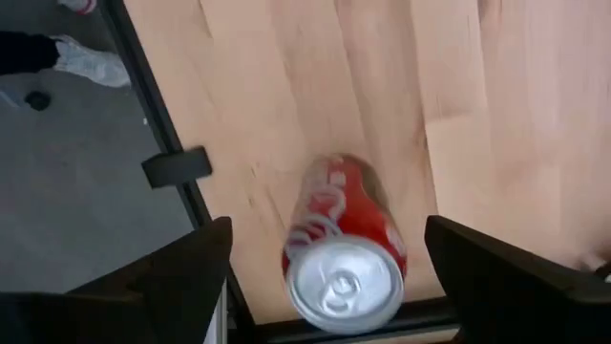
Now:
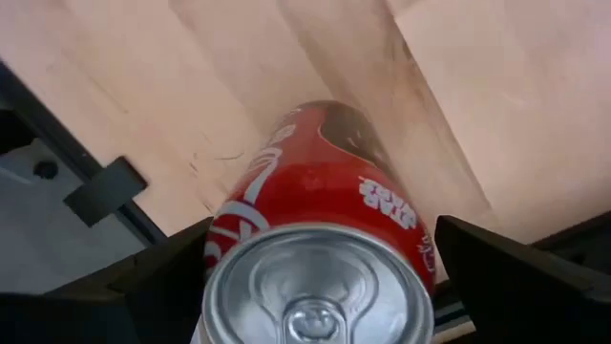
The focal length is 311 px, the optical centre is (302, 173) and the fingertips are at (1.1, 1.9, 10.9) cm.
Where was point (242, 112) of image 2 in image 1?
[301, 140]
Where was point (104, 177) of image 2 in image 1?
[183, 157]
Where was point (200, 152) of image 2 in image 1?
[262, 163]
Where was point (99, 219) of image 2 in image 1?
[163, 185]
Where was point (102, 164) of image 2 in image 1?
[183, 146]
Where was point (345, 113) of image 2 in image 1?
[372, 174]
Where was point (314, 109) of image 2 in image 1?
[354, 166]
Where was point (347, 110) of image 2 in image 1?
[373, 172]
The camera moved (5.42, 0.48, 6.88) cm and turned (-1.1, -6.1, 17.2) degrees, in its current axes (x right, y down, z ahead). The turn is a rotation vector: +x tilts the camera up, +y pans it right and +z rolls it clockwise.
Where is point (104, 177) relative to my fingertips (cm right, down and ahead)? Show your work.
Same point in image 1: (183, 157)
Lens distortion: small
With the camera's turn undone = (183, 157) rotated by (1.1, 6.1, -17.2) degrees = (219, 182)
Parallax in x = 219 - 104 = 115 px
Pixels from centre = 219 - 302 = -83 px
Depth = (focal length * move right - pixels from centre * move ahead) / parallax = (311 * 5.42 - (-83) * 6.88) / 115 = (1685.62 - (-571.04)) / 115 = 2256.66 / 115 = 19.6 cm
Right of the camera ≈ -12.6 cm
Down from the camera ≈ 0.2 cm
Offset = (right, down, depth) - fingertips = (-12.6, 0.2, 19.6) - (1.1, 1.9, 10.9) = (-13.7, -1.7, 8.7) cm
Would the fingertips close on that exact spot? no
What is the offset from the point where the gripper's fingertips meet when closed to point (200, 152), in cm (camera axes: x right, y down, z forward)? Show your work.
Same point in image 1: (262, 163)
Lens distortion: small
With the camera's turn undone = (262, 163) rotated by (1.1, 6.1, -17.2) degrees = (293, 164)
Parallax in x = 293 - 200 = 93 px
Pixels from centre = 293 - 302 = -9 px
Depth = (focal length * move right - pixels from centre * move ahead) / parallax = (311 * 5.42 - (-9) * 6.88) / 93 = (1685.62 - (-61.92)) / 93 = 1747.54 / 93 = 18.8 cm
Right of the camera = (x - centre x) * depth / focal length = (200 - 302) * 18.8 / 311 = -6.2 cm
Down from the camera = (y - centre y) * depth / focal length = (152 - 173) * 18.8 / 311 = -1.3 cm
Offset = (right, down, depth) - fingertips = (-6.2, -1.3, 18.8) - (1.1, 1.9, 10.9) = (-7.3, -3.2, 7.9) cm
Would the fingertips close on that exact spot? no
